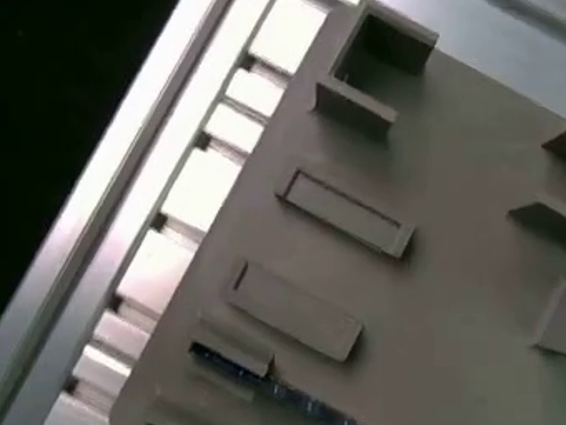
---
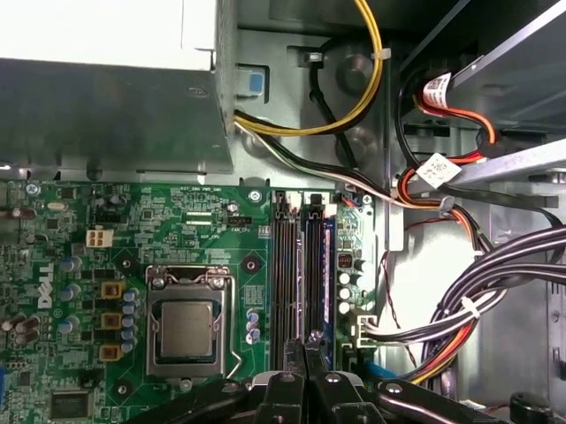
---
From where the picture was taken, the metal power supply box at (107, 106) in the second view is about 10.6 cm away.
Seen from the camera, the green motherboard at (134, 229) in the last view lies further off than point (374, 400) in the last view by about 11.7 cm.
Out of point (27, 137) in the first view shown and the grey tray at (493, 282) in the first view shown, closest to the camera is the grey tray at (493, 282) in the first view shown.
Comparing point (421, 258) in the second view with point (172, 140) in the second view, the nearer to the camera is point (172, 140) in the second view.
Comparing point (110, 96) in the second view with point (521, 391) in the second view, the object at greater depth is point (521, 391) in the second view.
